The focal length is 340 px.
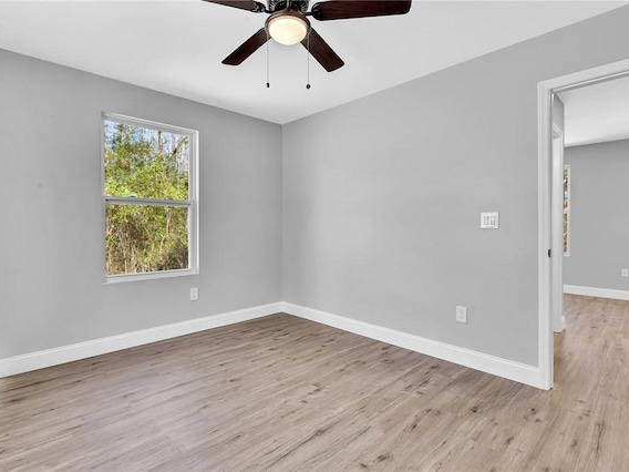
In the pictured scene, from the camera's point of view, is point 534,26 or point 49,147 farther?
point 49,147

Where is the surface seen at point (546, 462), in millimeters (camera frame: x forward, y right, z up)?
(1658, 1125, -1098)

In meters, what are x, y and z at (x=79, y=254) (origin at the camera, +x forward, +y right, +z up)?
(2.94, -2.02, -0.16)

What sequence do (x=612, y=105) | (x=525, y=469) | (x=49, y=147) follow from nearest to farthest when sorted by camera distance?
(x=525, y=469)
(x=49, y=147)
(x=612, y=105)

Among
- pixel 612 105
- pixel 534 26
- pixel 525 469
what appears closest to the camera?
pixel 525 469

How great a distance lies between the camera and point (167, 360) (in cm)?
291

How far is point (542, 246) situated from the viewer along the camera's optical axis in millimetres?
2416

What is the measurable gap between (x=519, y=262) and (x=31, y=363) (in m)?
3.85

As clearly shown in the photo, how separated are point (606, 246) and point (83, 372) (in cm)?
706

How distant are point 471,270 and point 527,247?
0.45m

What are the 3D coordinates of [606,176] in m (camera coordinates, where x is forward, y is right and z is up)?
(5.44, 4.64, 0.94)

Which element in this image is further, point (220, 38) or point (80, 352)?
point (80, 352)

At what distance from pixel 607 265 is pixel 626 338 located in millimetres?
2535

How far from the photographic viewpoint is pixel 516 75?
2.53 m

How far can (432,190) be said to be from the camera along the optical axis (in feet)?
9.96

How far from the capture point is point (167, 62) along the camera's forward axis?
279 cm

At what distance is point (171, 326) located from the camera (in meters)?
3.50

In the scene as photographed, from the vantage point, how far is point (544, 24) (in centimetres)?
229

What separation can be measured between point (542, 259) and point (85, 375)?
3.49m

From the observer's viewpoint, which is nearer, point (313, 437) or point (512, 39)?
point (313, 437)

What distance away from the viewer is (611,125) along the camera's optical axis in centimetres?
456

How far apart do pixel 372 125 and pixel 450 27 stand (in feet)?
4.07

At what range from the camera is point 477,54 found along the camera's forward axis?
269cm
